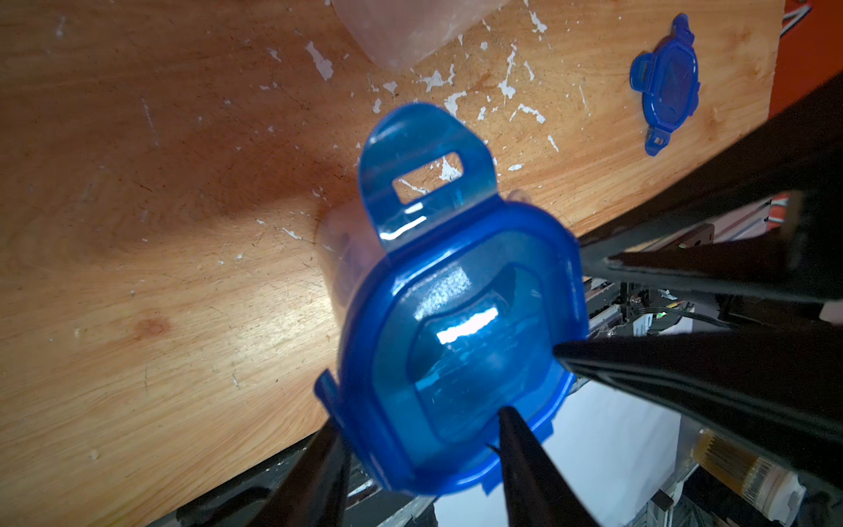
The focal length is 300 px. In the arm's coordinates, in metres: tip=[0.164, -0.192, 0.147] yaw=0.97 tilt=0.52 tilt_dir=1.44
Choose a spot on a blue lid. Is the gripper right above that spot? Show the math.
Blue lid: pixel (663, 75)
Spot straight below the gripper: (340, 288)
Offset right in the image ≈ 0.337 m
Offset up in the image ≈ 0.165 m
Image right, in the arm's axes = (cos(yaw), sin(yaw)) = (cos(0.97), sin(0.97)) = (0.565, 0.825)
Image up, in the arm's axes = (-sin(yaw), cos(yaw)) = (-0.825, 0.565)
Move = offset right · image right + offset up · image up = 0.337 · (0.565, 0.825) + 0.165 · (-0.825, 0.565) = (0.054, 0.371) m
Goal = tip + move = (0.164, -0.192) + (0.054, 0.371) = (0.218, 0.179) m
Distance to move = √(0.054² + 0.371²) = 0.375 m
Lined up (within 0.02 m)? 0.375 ≥ 0.02, so no
